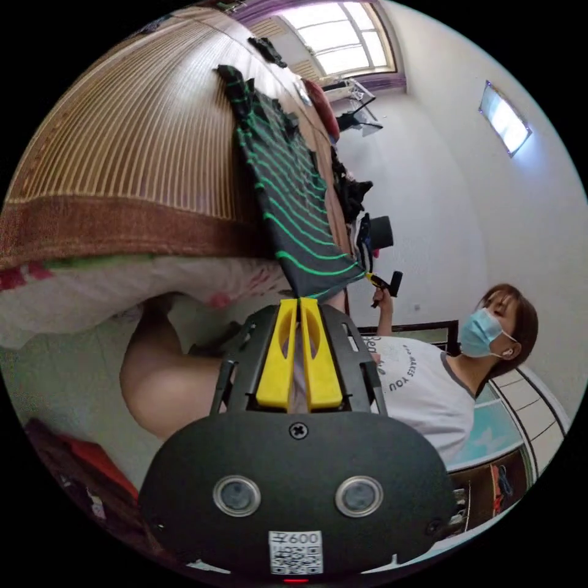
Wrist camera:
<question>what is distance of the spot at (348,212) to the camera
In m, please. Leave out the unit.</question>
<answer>1.36</answer>
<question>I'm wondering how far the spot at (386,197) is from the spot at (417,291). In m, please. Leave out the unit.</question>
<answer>2.25</answer>
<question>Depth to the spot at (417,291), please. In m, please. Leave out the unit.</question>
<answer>3.39</answer>
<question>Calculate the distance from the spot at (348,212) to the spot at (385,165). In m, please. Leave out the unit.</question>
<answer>3.36</answer>
